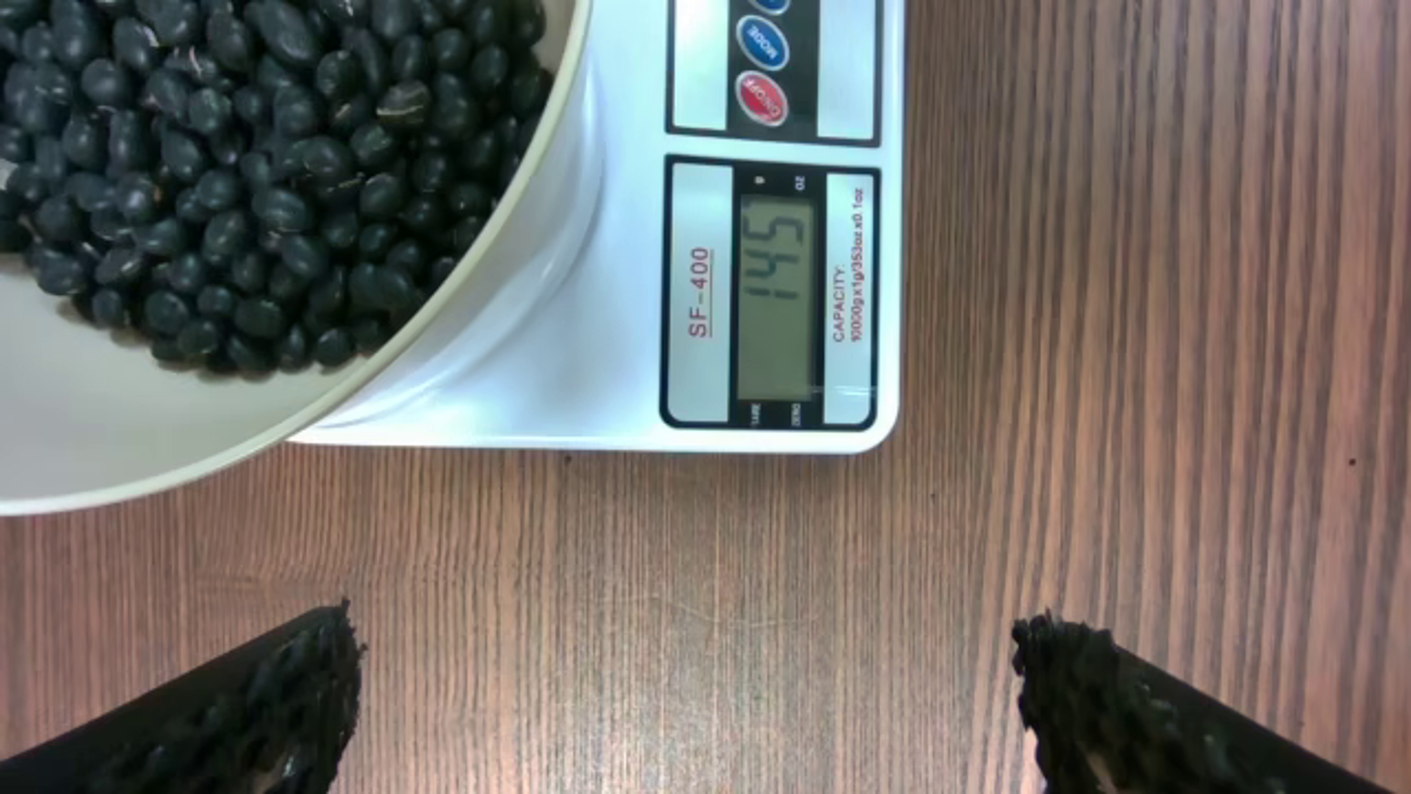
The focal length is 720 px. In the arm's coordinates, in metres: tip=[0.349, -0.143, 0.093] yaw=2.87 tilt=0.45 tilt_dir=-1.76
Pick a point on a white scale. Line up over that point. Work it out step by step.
White scale: pixel (708, 342)
Going straight down, the gripper lands at: (717, 518)
Error right in the picture ~ -0.003 m
Error up in the picture ~ 0.047 m
Picture right, in the arm's axes = (cos(yaw), sin(yaw)) = (cos(2.87), sin(2.87)) = (-0.963, 0.268)
Picture up, in the arm's axes = (-sin(yaw), cos(yaw)) = (-0.268, -0.963)
Move = error right * picture right + error up * picture up = -0.003 * (-0.963, 0.268) + 0.047 * (-0.268, -0.963) = (-0.010, -0.046) m
Target = tip + move = (0.349, -0.143) + (-0.010, -0.046) = (0.339, -0.189) m
Distance to move = sqrt((-0.010)**2 + (-0.046)**2) = 0.047 m
Lined up already (within 0.02 m)? 0.047 >= 0.02, so no
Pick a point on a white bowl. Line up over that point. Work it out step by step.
White bowl: pixel (120, 428)
Going straight down, the gripper lands at: (717, 518)
Error right in the picture ~ -0.109 m
Error up in the picture ~ 0.027 m
Picture right, in the arm's axes = (cos(yaw), sin(yaw)) = (cos(2.87), sin(2.87)) = (-0.963, 0.268)
Picture up, in the arm's axes = (-sin(yaw), cos(yaw)) = (-0.268, -0.963)
Move = error right * picture right + error up * picture up = -0.109 * (-0.963, 0.268) + 0.027 * (-0.268, -0.963) = (0.098, -0.055) m
Target = tip + move = (0.349, -0.143) + (0.098, -0.055) = (0.447, -0.198) m
Distance to move = sqrt(0.098**2 + (-0.055)**2) = 0.112 m
Lined up already (within 0.02 m)? 0.112 >= 0.02, so no
